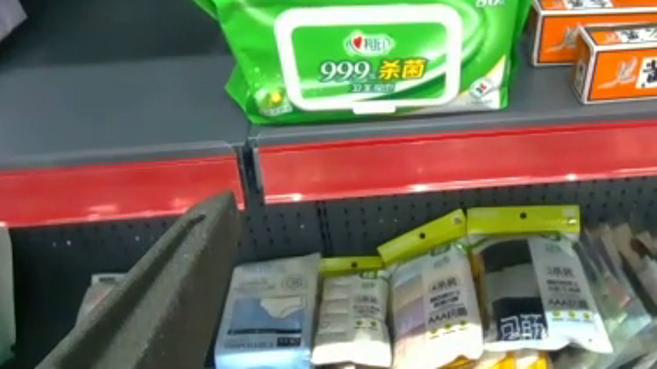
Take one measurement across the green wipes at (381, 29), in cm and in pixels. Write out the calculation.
True size ≈ 18.4 cm
Edges: (227, 40), (522, 20)
Apparent size = √((522 - 227)² + (40 - 20)²) = 296 px
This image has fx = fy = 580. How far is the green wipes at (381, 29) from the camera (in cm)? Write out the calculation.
Depth = focal length · true size / apparent size = 580 · 18.4 / 296 = 36.1 cm
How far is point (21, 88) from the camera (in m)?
0.466
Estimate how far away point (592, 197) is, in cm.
85.8
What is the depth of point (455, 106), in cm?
40.0
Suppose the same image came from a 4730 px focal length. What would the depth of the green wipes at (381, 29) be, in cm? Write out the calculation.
Depth = focal length · true size / apparent size = 4730 · 18.4 / 296 = 294.0 cm
